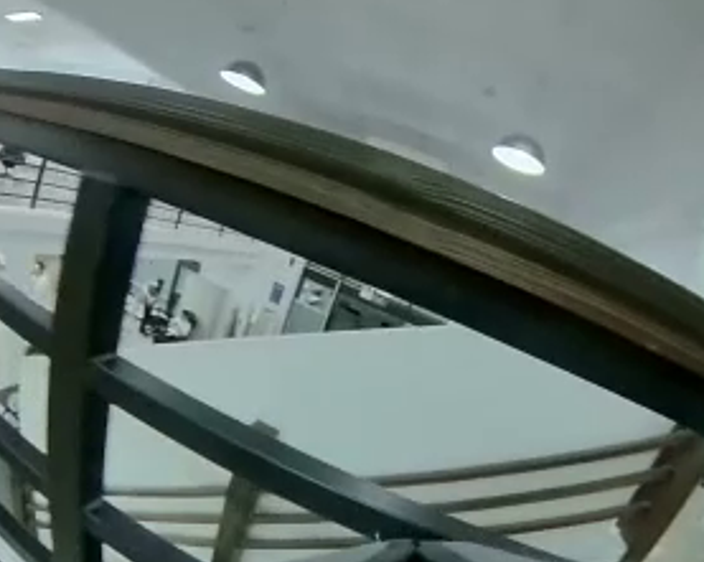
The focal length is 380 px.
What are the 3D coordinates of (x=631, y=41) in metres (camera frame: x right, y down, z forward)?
(2.254, -2.165, 2.593)

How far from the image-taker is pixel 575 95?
3.648 metres

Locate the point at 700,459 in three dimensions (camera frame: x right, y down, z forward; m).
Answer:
(1.581, 0.753, 1.191)

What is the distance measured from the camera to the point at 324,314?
8.252m

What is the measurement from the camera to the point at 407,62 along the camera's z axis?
468.2 centimetres

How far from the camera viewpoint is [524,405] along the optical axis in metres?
1.549

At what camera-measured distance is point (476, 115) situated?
201.79 inches

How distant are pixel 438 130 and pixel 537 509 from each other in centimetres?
592.4

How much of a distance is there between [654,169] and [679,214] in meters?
0.852

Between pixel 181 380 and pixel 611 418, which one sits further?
pixel 181 380

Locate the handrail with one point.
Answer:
(425,237)

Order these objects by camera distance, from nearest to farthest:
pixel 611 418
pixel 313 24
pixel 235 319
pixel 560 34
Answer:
pixel 611 418 < pixel 560 34 < pixel 313 24 < pixel 235 319

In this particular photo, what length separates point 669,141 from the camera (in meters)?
2.688

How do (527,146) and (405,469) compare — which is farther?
(527,146)

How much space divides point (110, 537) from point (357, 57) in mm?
5783

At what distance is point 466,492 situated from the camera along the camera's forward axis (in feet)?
5.164

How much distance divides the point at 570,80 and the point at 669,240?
197.7cm

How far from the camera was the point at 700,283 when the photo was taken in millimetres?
2092
